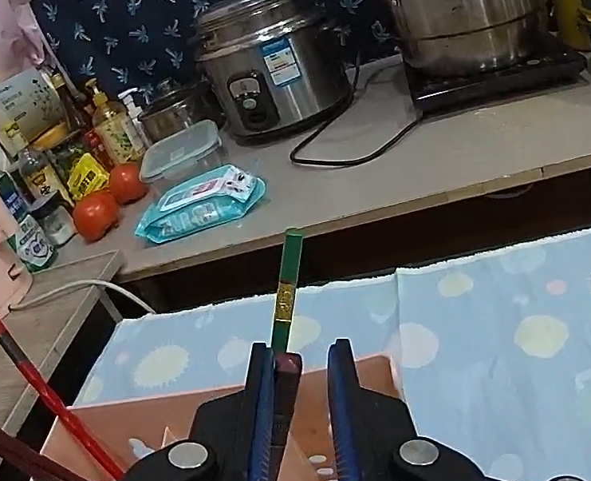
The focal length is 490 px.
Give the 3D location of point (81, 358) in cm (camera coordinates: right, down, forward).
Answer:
(-26.3, 14.5, 55.7)

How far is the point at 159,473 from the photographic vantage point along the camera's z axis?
0.07m

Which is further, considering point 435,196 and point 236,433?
point 435,196

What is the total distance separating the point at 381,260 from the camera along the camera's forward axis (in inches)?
25.11

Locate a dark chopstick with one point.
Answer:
[287, 387]

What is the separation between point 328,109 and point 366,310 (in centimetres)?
50.0

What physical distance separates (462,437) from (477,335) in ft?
0.31

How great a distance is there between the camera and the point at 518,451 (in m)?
0.28

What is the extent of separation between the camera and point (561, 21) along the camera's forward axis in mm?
721

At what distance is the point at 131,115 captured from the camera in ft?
3.56

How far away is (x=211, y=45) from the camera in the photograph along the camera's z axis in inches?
31.63

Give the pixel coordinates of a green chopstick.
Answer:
(287, 291)

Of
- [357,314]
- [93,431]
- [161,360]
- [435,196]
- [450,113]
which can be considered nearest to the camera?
[93,431]

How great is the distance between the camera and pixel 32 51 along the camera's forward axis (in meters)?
1.09

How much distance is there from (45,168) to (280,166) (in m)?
0.51

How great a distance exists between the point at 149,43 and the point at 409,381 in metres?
1.04

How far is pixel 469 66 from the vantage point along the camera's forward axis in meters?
0.67

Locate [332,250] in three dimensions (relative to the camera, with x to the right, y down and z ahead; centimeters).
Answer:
(4.8, 1.3, 63.7)

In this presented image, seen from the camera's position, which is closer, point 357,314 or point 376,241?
point 357,314
